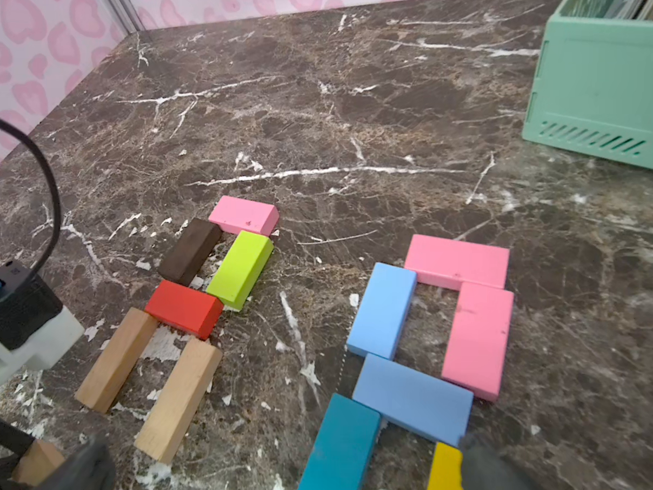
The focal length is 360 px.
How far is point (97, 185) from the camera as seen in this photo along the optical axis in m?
0.430

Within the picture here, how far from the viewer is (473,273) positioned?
24.7 centimetres

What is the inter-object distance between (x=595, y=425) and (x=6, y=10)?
34.47 inches

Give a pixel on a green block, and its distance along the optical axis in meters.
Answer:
(241,270), 0.289 meters

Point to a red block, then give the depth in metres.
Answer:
(184, 308), 0.279 metres

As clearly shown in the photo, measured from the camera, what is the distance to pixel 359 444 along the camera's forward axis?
20.4 centimetres

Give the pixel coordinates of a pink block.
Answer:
(244, 214)

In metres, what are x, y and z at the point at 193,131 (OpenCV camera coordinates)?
(-0.170, -0.134, 0.444)

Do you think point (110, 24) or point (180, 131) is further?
point (110, 24)

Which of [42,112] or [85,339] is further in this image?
[42,112]

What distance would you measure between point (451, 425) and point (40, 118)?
0.794m

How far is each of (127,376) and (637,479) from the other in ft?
1.040

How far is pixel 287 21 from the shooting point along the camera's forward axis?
0.548 metres

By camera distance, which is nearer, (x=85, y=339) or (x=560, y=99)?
(x=560, y=99)

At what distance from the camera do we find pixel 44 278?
357 mm

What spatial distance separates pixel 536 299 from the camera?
0.804 ft

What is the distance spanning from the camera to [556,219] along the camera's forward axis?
10.76 inches

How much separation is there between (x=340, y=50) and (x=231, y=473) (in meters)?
0.442

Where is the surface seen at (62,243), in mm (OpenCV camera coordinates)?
(-303, -2, 382)

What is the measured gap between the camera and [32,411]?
0.273m

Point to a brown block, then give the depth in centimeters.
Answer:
(190, 251), 31.2 centimeters

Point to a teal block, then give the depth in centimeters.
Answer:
(338, 464), 20.0 centimeters
